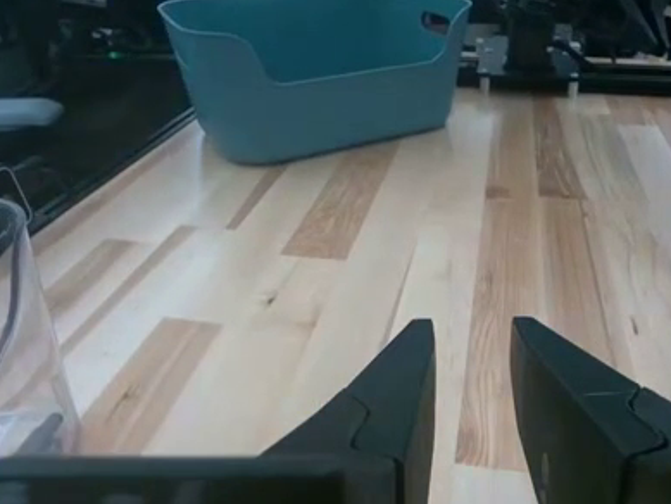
So how far away from us is the spot at column 506, row 159 in this picture?
[A] 20 in [B] 10 in [C] 7 in [D] 14 in
A
Quick one: depth of the spot at column 664, row 30?
[A] 9 in [B] 18 in [C] 13 in [D] 6 in
B
Determine whether the spot at column 235, row 263 or the spot at column 383, row 57 is closer to the camera.
[A] the spot at column 235, row 263 [B] the spot at column 383, row 57
A
Which of the spot at column 373, row 25 and the spot at column 95, row 442 is at the front, depth-wise?
[A] the spot at column 373, row 25 [B] the spot at column 95, row 442
B
Give me the depth of the spot at column 66, row 339.
[A] 13 in [B] 28 in [C] 6 in
A
